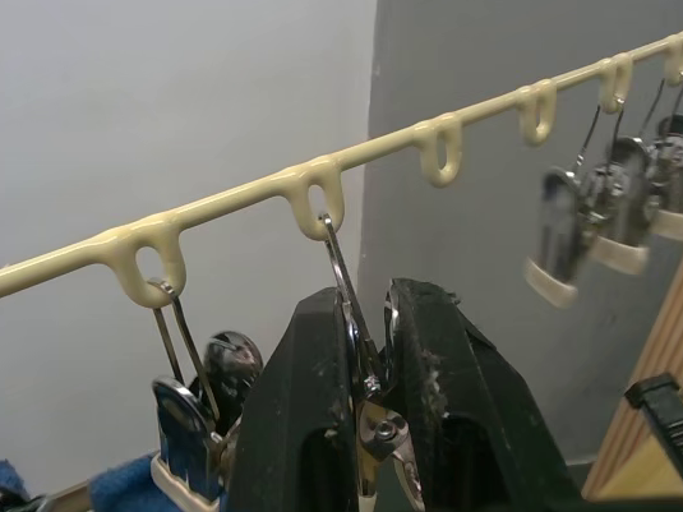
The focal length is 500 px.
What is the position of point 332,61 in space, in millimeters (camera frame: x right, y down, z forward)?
(-13, -283, 740)

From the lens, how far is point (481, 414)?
0.213 feet

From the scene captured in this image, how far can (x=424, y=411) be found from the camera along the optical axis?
0.225 ft

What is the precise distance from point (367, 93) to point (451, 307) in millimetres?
741

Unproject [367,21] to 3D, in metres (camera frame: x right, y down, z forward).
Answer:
(0.036, -0.339, 0.731)

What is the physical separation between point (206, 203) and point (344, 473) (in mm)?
73

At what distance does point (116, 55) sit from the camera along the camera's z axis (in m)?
0.601

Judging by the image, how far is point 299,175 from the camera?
0.121 metres

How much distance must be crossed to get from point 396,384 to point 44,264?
86 mm

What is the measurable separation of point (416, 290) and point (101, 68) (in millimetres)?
636

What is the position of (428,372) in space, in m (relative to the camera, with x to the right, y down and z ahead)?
(0.012, 0.016, 0.071)

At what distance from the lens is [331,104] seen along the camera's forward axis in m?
0.769

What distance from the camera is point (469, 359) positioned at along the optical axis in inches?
2.88

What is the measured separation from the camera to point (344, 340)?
8.1cm

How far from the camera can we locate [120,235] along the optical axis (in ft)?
0.351

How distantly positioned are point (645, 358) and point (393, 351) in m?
0.491

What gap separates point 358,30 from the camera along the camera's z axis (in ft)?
2.401
